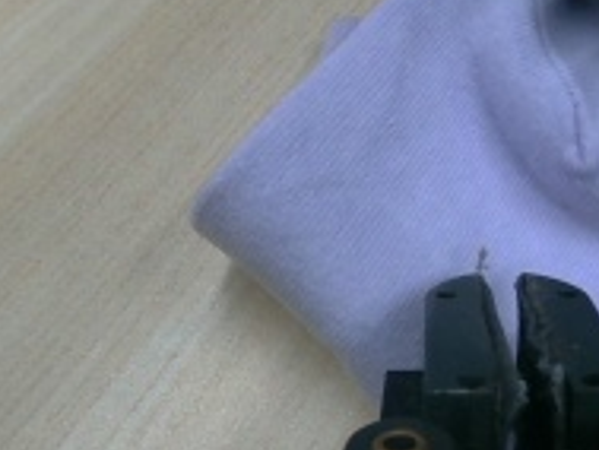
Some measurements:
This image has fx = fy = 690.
> What distance separates the spot at pixel 461,362 from the camera (cm)? Just the number.
7.5
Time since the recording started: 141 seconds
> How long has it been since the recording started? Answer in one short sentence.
It has been 141 seconds since the recording started.
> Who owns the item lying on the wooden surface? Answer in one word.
Unknown
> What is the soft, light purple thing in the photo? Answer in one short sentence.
It is a folded piece of fabric, possibly a garment.
> Guess how far the spot at pixel 4,52 is from the lens. Answer in cm. Just the number.
15.1
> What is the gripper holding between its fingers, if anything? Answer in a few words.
Nothing that can be seen
> The cloth @ 534,144 is how far from the camera (cm)? Just the number.
9.5
> What's the depth to the spot at pixel 464,39 (cm)? Just the number.
9.7
